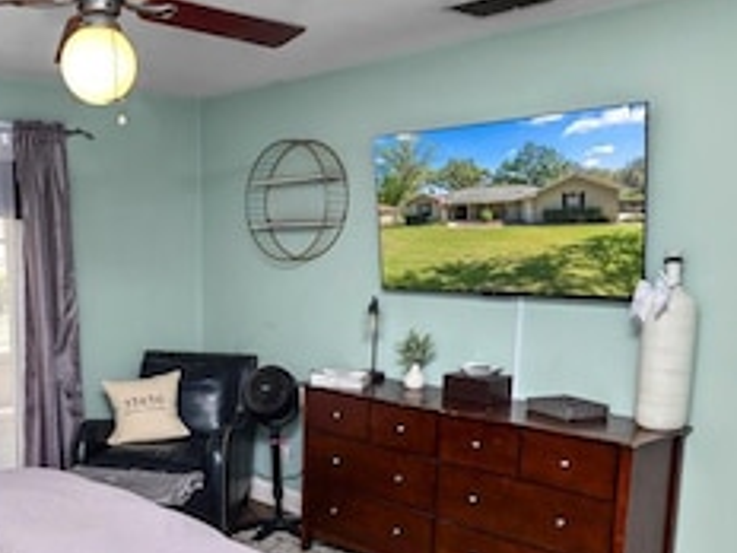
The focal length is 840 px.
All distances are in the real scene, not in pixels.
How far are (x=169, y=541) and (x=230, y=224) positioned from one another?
3221mm

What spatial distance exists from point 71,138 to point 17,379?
139cm

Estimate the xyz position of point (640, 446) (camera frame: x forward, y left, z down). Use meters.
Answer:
(3.17, -0.93, 0.62)

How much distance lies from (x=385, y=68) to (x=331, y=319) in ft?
4.31

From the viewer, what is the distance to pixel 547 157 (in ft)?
12.4

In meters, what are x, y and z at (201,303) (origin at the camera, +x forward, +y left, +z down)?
(5.40, 1.11, 0.19)

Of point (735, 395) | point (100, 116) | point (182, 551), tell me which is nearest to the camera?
point (182, 551)

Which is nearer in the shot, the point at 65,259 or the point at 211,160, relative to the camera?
the point at 65,259

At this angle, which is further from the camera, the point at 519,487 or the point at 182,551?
the point at 519,487

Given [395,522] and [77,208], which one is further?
[77,208]

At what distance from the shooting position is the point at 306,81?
15.6 ft

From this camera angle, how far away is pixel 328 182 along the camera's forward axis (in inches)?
184

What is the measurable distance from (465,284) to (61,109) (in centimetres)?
239

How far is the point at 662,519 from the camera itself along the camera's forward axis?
345 cm

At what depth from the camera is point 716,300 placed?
3425 mm

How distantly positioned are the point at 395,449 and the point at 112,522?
180 centimetres

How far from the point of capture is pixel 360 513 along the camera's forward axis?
4008 mm

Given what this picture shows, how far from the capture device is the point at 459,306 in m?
4.19

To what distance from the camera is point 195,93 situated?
5.09 m

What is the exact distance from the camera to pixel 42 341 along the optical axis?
431 cm

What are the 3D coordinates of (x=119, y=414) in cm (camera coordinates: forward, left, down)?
(437, 137, 76)

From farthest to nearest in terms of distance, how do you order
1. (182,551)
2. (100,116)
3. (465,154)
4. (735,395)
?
1. (100,116)
2. (465,154)
3. (735,395)
4. (182,551)

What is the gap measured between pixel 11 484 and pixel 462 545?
6.36 ft
